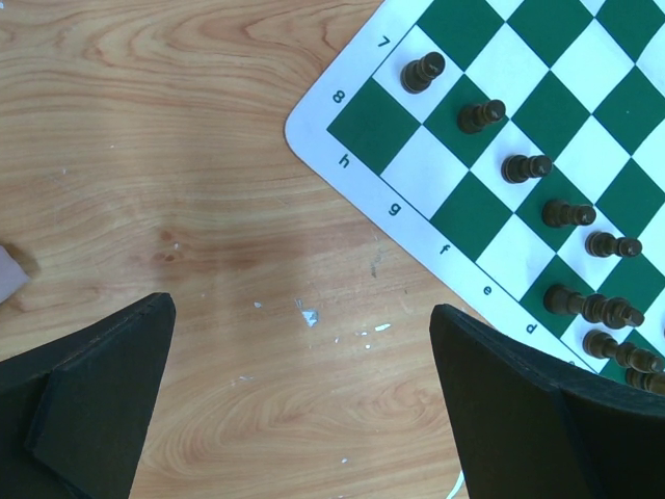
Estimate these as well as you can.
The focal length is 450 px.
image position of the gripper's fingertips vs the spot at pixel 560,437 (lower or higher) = higher
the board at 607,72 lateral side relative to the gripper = right
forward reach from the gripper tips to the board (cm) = 16.9
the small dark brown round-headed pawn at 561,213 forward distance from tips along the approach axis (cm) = 9.9
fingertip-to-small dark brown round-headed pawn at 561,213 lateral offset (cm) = right 14.5
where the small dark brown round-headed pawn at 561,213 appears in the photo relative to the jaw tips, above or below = above
